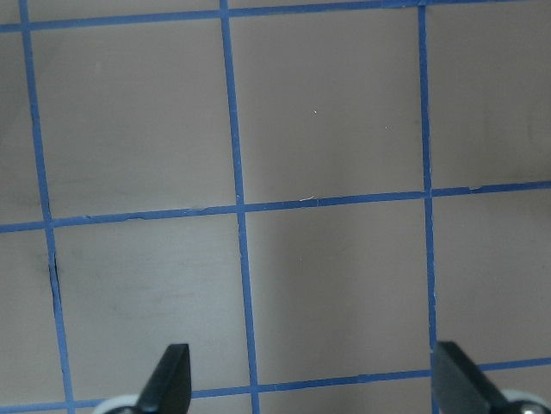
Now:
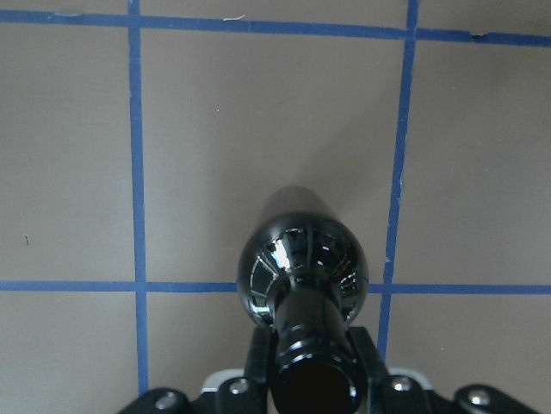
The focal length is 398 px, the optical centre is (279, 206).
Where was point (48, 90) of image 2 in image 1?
[185, 259]
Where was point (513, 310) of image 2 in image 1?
[532, 378]
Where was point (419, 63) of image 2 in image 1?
[436, 212]
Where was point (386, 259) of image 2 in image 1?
[431, 350]
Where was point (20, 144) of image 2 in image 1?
[167, 297]
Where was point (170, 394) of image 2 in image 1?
on the gripper
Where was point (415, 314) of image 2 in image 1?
hidden
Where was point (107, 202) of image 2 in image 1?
[227, 330]
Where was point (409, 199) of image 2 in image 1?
[442, 305]
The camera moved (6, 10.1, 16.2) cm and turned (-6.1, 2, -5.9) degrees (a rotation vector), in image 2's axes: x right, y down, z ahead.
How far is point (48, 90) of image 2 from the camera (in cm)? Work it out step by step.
In image 1: (185, 259)
Lens distortion: small
Corrected for the turn = (185, 259) rotated by (6.1, -2, 5.9) degrees = (168, 206)
Disparity in x = 168 − 48 = 120 px
Pixels from centre = 168 − 279 = -111 px
Depth = (focal length × move right − pixels from centre × move ahead) ÷ disparity = (398 × 6 − (-111) × 16.2) ÷ 120 = (2388 − (-1798.2)) ÷ 120 = 4186.2 ÷ 120 = 34.9 cm
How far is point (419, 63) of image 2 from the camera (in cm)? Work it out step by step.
In image 1: (436, 212)
Lens distortion: small
Corrected for the turn = (436, 212) rotated by (6.1, -2, 5.9) degrees = (421, 185)
Disparity in y = 185 − 63 = 122 px
Pixels from centre = 185 − 206 = -21 px
Depth = (focal length × move down − pixels from centre × move ahead) ÷ disparity = (398 × 10.1 − (-21) × 16.2) ÷ 122 = (4019.8 − (-340.2)) ÷ 122 = 4360 ÷ 122 = 35.7 cm
